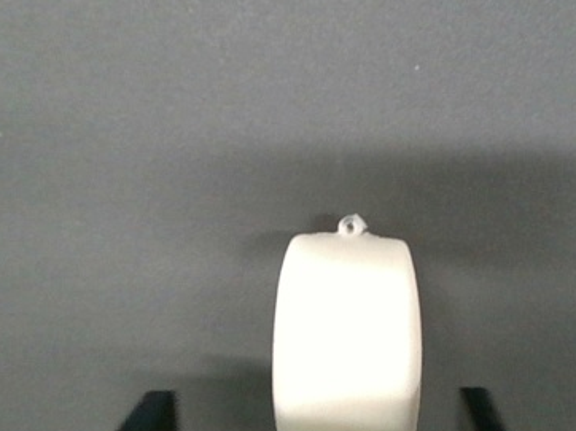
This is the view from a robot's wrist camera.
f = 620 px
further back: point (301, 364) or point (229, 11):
Point (229, 11)
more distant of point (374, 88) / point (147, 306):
Point (147, 306)
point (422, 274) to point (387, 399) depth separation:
3.6 centimetres
